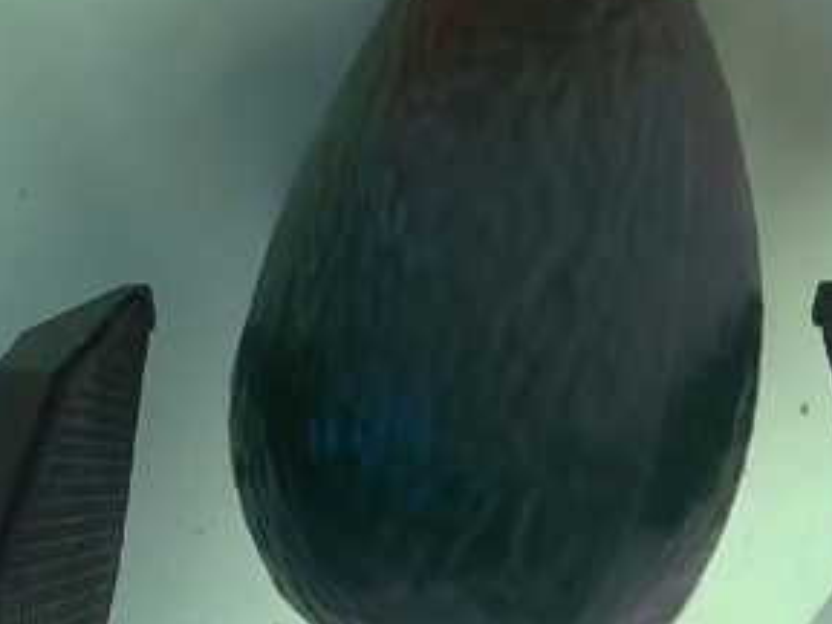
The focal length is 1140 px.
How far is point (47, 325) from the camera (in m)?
0.113
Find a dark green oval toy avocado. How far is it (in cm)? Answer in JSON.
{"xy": [501, 359], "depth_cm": 9.8}
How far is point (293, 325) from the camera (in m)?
0.107
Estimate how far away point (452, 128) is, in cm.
10.2
